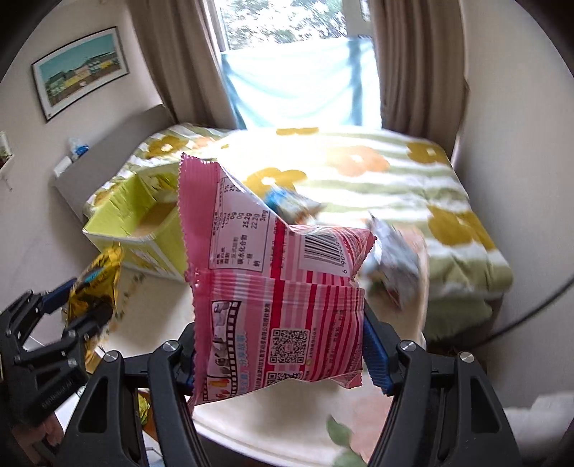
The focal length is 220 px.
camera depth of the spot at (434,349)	571 mm
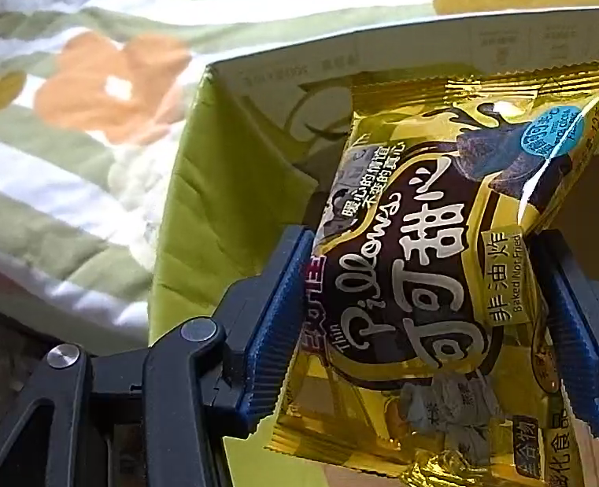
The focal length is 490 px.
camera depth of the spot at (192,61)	732 mm
